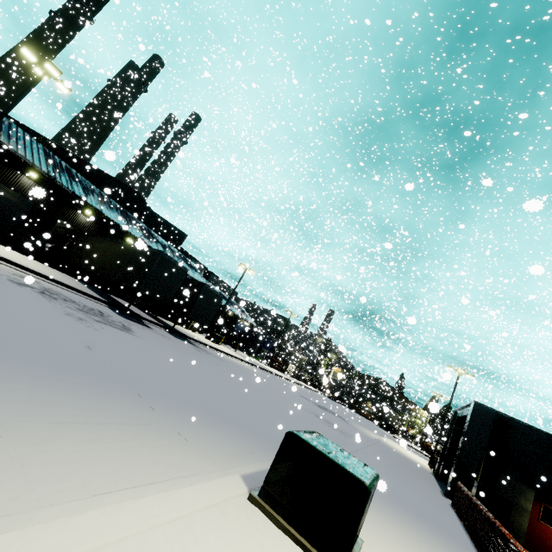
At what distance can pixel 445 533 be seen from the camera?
24.8 ft

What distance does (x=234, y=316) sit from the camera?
2370 inches

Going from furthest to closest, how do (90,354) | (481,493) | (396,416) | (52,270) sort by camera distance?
(396,416) > (52,270) > (481,493) > (90,354)

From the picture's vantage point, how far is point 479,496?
12438 mm

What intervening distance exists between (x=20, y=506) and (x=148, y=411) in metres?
3.40

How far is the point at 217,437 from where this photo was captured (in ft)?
20.9

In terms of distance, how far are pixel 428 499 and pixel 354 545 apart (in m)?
9.34

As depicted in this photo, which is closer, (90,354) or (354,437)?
(90,354)

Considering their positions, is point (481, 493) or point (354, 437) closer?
point (481, 493)

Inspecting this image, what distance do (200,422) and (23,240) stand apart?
2733 cm

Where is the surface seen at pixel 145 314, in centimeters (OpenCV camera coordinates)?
(-1057, 311, 2233)

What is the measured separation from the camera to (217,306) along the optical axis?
76.6 feet

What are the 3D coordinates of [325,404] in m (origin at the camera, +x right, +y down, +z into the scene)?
(6.69, 17.29, 37.25)

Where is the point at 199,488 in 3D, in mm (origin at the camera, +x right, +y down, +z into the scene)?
(-977, 2720, 3531)

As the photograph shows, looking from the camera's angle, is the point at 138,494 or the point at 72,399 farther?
the point at 72,399

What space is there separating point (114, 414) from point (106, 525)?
2950mm

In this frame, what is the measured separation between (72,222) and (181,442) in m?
28.9

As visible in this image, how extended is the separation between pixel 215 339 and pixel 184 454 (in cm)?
2864

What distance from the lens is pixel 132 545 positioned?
2336mm

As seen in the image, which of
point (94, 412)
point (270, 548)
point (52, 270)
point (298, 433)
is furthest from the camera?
point (52, 270)

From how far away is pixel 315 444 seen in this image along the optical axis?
4133mm

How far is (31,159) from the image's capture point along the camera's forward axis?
61.7 feet

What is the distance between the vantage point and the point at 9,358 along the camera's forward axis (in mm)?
4863
